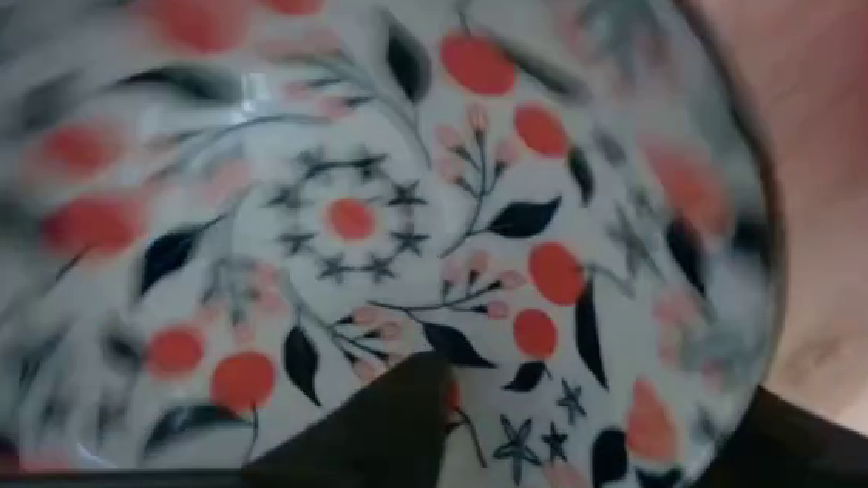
<question>Please estimate the fingertips' distance from the floral bowl near (380,218). Use mm.</question>
<answer>approximately 45 mm</answer>
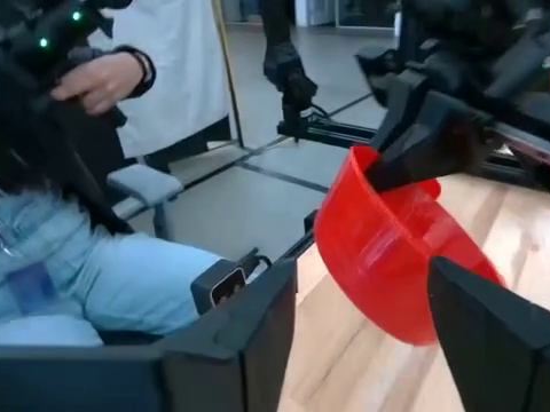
<question>Please estimate the fingertips' distance from the bowl near (397,245). Use mm.</question>
<answer>approximately 34 mm</answer>
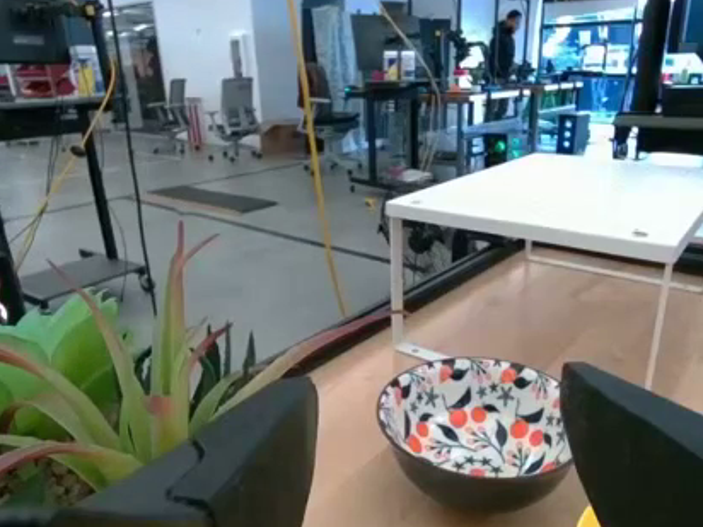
<question>Please estimate the fingertips' distance from the floral bowl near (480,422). Use mm.</question>
<answer>approximately 268 mm</answer>
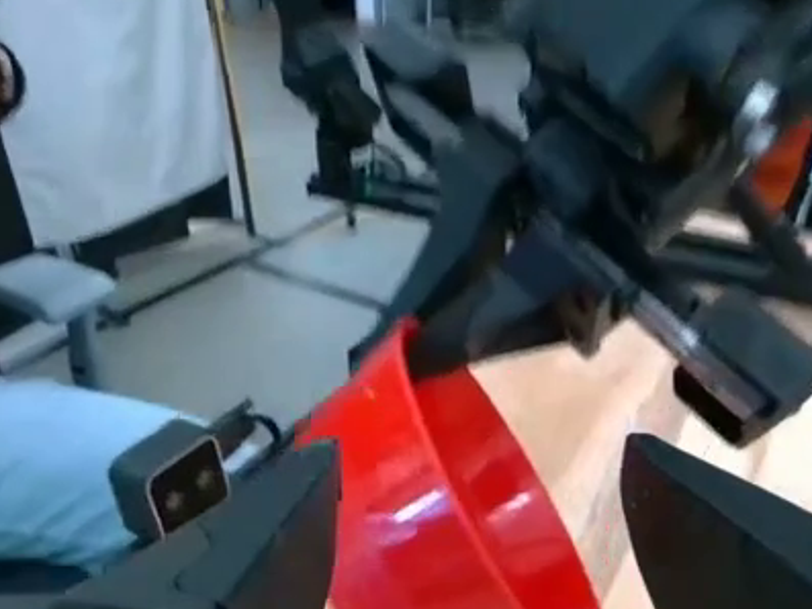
<question>Please estimate the fingertips' distance from the bowl near (459,520). Use mm.</question>
<answer>approximately 40 mm</answer>
